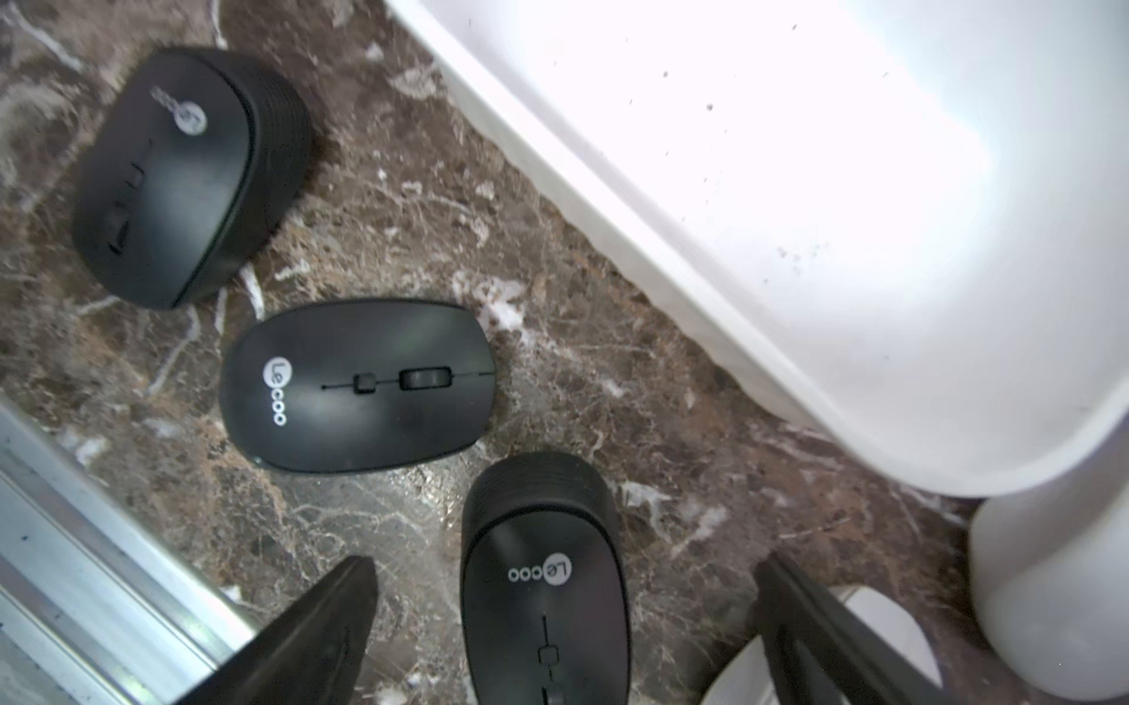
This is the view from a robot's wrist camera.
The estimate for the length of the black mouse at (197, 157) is 4 inches.
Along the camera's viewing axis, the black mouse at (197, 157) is 5 inches out.
